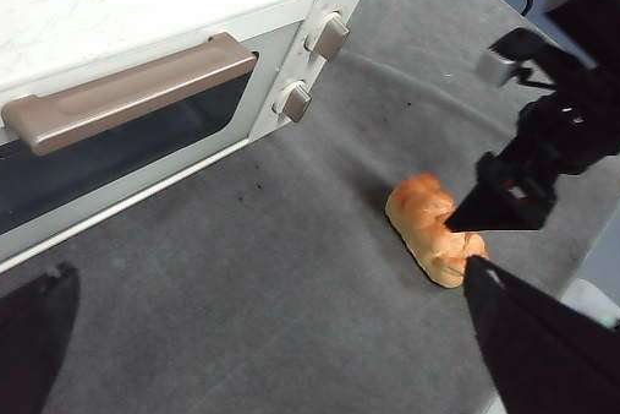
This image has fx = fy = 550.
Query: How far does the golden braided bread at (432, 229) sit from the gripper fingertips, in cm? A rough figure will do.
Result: 40
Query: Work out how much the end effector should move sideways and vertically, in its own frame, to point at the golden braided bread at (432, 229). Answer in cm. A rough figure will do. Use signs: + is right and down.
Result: 14, 18
